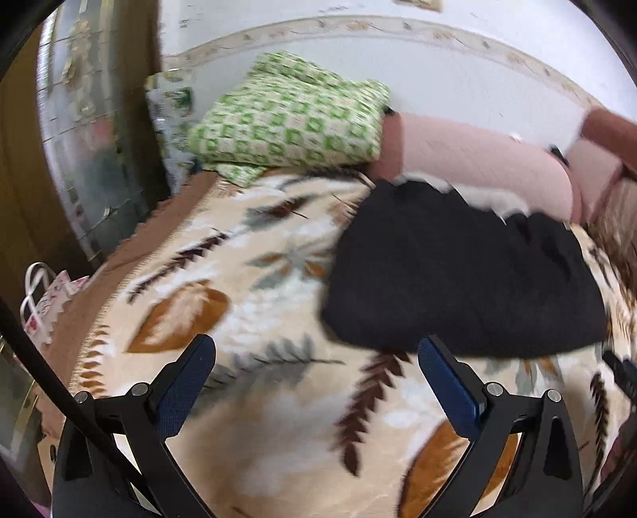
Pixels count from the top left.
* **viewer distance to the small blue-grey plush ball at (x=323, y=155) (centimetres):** no small blue-grey plush ball in view
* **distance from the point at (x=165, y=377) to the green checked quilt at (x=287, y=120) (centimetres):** 56.9
